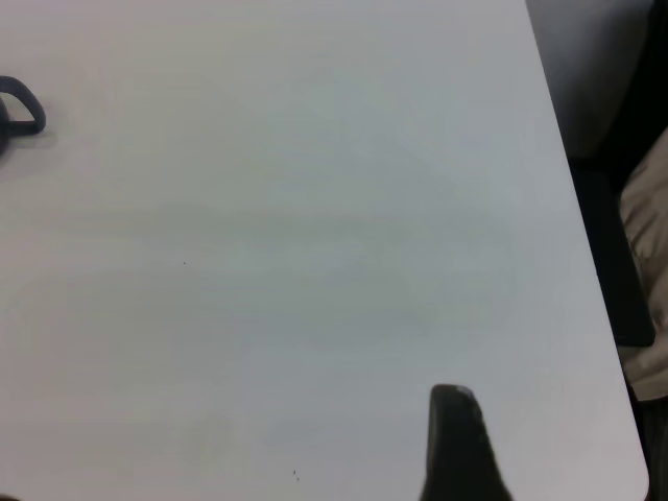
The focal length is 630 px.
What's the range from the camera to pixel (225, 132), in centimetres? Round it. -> 59 cm.
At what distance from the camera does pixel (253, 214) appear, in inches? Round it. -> 22 in.
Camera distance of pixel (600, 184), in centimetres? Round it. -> 105 cm.
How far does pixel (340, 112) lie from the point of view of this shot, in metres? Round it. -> 0.61 m.
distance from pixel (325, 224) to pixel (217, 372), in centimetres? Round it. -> 16 cm.
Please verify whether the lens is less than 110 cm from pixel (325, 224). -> Yep.
